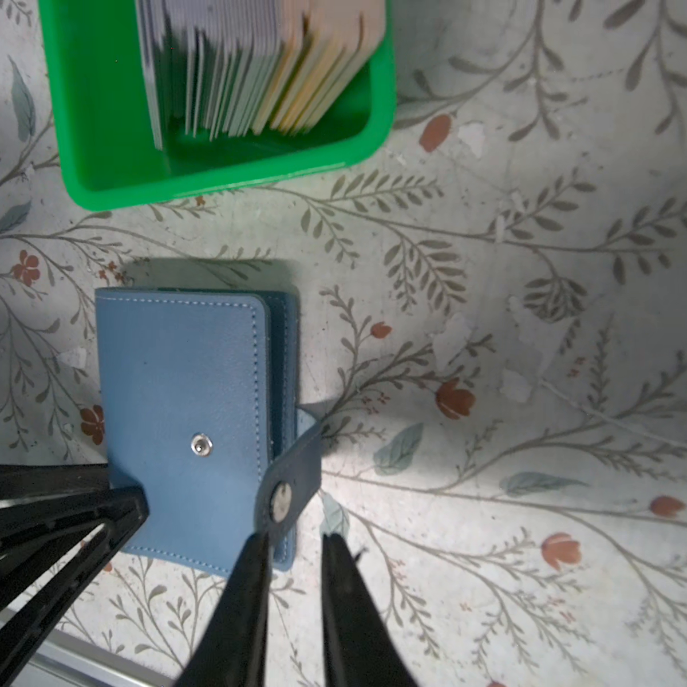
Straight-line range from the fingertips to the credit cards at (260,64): 11.1 cm.
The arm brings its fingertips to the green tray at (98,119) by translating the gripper 5.9 cm to the left, 9.0 cm up and 7.3 cm forward.
